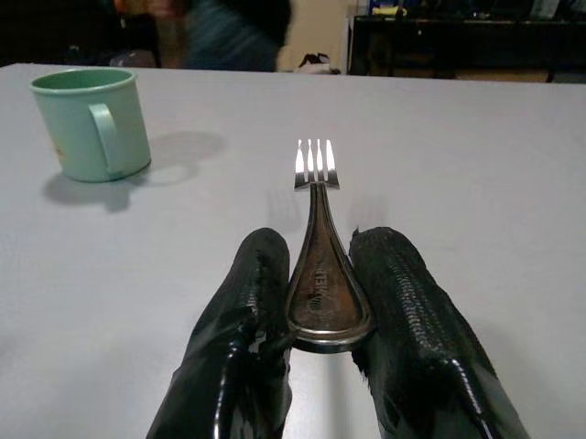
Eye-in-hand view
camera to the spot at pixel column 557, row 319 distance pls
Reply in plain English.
The spot at pixel column 557, row 319 sits about 19.1cm away.

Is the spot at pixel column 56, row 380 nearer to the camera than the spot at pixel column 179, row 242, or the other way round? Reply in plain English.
The spot at pixel column 56, row 380.

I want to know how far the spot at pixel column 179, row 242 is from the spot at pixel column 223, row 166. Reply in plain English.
Somewhere around 11.3cm.

